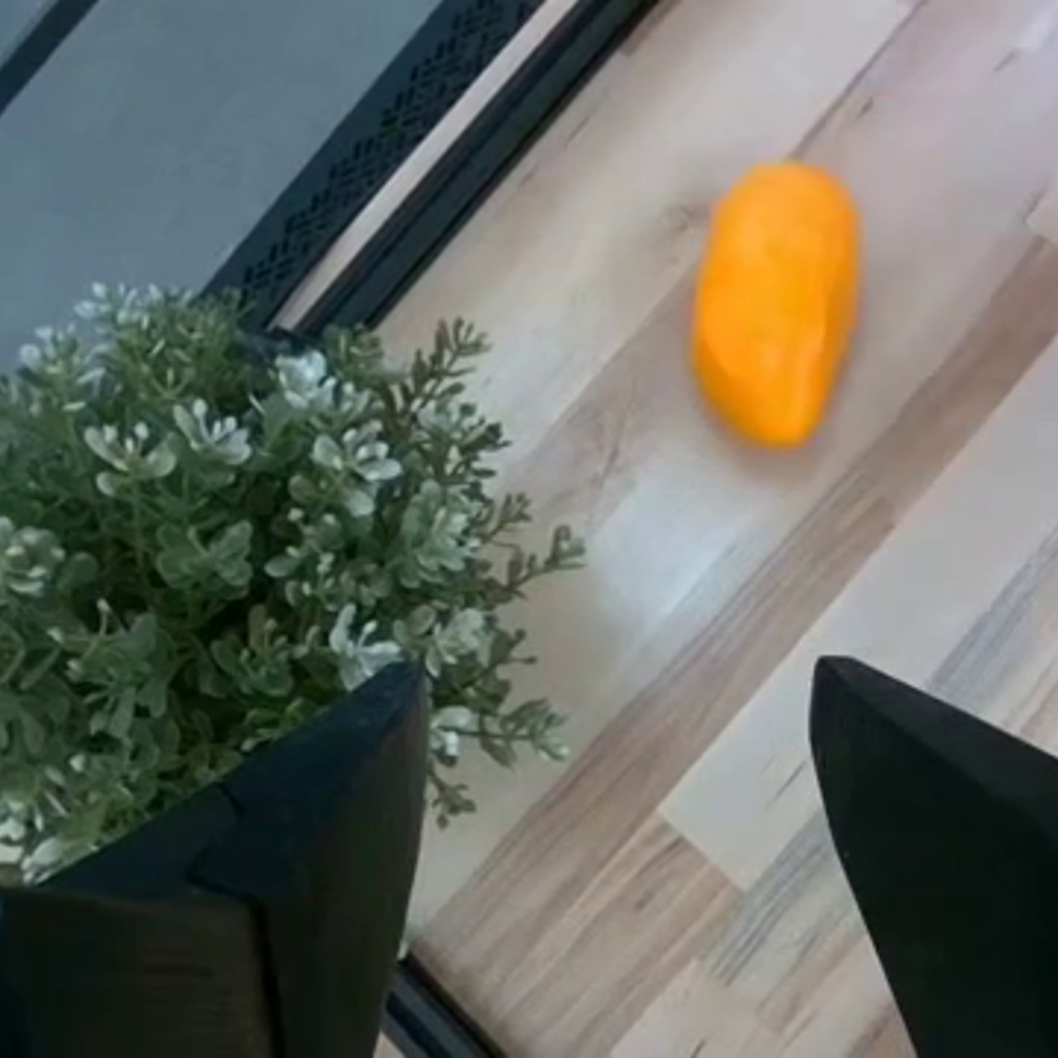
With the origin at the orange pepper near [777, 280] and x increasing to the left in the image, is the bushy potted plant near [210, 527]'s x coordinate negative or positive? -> Positive.
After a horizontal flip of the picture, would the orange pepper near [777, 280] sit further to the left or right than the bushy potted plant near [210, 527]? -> Left.
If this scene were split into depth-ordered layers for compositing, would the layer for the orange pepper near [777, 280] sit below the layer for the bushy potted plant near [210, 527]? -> Yes.
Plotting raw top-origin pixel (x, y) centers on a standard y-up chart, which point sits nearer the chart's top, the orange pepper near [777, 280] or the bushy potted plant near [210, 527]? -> The bushy potted plant.
